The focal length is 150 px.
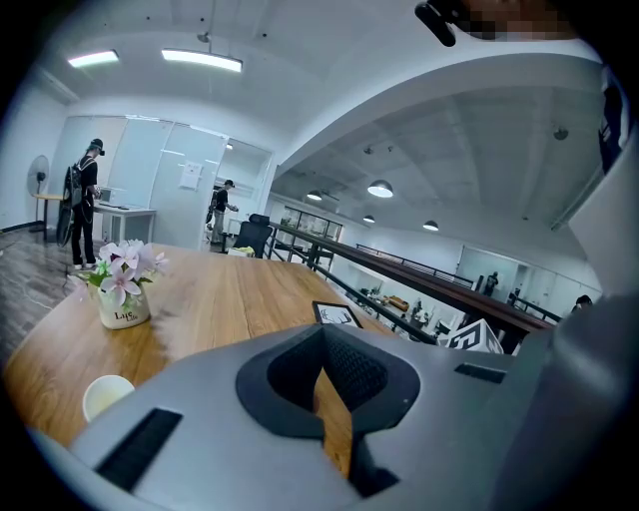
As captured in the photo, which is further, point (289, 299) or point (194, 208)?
point (194, 208)

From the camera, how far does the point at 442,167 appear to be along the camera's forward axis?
2.767m

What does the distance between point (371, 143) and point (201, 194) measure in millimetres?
3831

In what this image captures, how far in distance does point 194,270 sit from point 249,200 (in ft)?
11.034

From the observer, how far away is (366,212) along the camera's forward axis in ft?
19.885

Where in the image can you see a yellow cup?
[105, 395]

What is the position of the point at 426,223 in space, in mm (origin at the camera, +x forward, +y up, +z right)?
(4782, 1061, 3897)

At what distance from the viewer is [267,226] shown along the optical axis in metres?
2.427

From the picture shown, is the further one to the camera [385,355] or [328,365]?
[328,365]

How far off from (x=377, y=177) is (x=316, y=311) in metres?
5.009

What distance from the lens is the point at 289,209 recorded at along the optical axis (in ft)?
19.161

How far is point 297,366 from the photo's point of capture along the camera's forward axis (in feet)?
0.246

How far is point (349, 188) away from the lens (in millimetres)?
5757

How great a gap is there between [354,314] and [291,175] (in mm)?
5911

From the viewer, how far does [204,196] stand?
234.2cm

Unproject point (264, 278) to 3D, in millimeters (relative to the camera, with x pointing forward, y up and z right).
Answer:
(670, -126, -261)

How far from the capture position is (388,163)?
11.492ft

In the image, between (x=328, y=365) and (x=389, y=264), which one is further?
(x=389, y=264)
